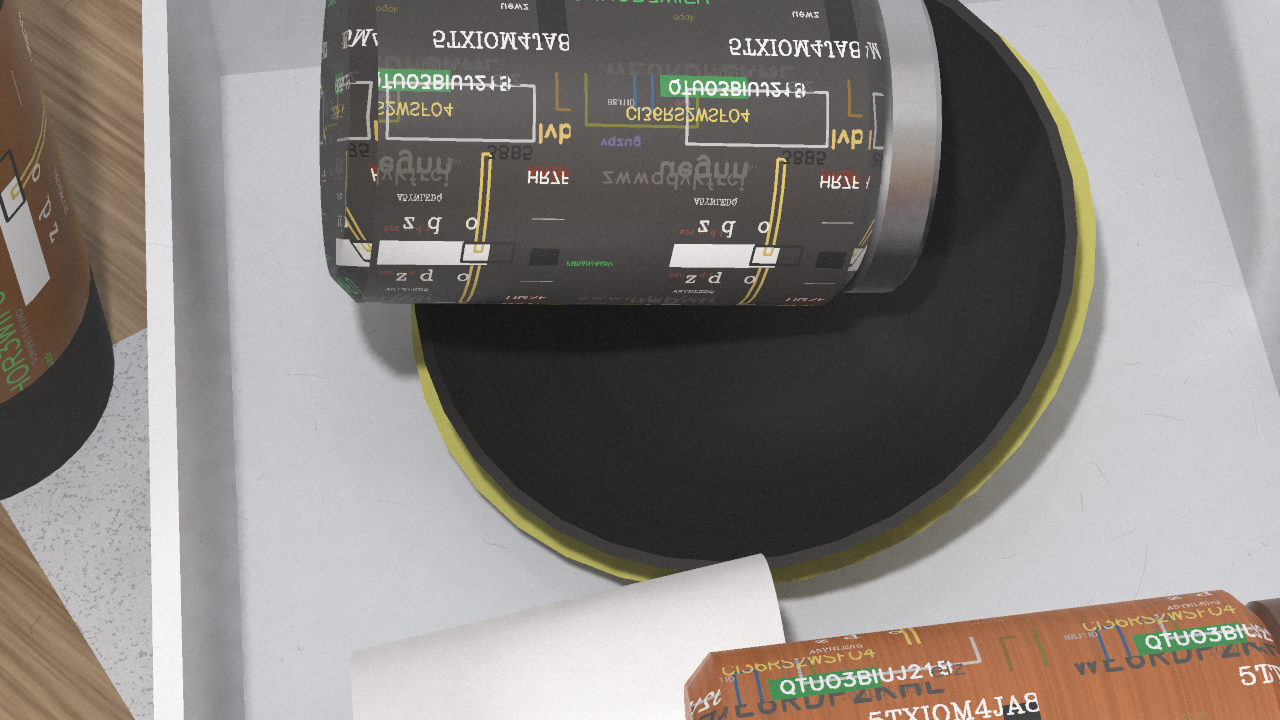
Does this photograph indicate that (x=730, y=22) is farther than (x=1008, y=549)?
No

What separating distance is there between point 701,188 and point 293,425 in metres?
0.162

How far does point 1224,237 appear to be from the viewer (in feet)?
2.657

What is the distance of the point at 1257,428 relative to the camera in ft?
2.528

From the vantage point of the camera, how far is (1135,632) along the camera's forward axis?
22.62 inches

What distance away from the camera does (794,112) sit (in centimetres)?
67.4

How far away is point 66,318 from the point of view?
0.741 meters

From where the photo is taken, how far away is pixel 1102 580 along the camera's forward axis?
743mm

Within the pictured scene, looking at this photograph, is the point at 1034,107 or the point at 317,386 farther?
the point at 317,386

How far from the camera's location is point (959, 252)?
746 millimetres

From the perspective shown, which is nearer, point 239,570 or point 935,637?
point 935,637

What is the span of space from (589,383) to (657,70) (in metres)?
0.120

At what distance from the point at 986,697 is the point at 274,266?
31.6 cm

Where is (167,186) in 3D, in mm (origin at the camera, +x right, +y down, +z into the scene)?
(-113, -42, 675)

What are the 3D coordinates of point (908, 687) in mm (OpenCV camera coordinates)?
(54, 66, 566)

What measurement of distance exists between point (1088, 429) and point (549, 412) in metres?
0.149

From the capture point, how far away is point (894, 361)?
2.441 ft
